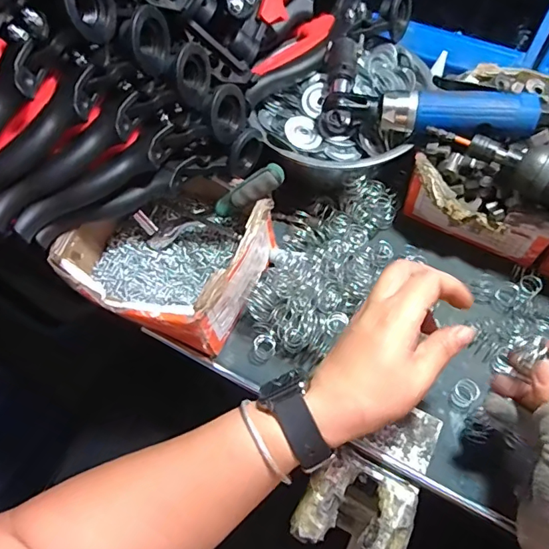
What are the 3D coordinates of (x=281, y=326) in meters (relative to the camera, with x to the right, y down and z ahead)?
(0.006, 0.046, 0.410)

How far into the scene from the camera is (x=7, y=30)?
314mm

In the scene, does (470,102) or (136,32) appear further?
(470,102)

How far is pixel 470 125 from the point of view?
0.392 metres

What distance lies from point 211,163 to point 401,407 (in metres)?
0.254

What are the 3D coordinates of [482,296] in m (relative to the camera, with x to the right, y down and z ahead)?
(0.192, 0.021, 0.434)

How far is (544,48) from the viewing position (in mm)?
475

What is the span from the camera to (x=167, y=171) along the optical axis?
40.5 centimetres

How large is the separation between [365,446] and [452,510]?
0.314m

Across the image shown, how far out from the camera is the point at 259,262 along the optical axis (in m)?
0.422

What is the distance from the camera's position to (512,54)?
0.509 m

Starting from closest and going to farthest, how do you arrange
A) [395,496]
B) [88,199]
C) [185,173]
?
[395,496]
[88,199]
[185,173]

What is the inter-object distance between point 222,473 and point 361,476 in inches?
4.53

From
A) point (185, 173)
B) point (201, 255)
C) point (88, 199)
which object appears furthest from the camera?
point (201, 255)

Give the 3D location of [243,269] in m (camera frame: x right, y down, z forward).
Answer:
(-0.026, -0.004, 0.388)

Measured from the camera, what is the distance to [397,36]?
0.486 metres

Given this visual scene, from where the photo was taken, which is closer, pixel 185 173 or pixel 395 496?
pixel 395 496

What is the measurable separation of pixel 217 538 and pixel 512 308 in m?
0.311

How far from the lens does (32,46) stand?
0.320 metres

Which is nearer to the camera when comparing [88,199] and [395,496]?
[395,496]

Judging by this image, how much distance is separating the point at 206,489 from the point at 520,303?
314mm

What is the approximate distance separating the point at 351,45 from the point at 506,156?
0.573ft

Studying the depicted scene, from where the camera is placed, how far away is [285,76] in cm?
45.2
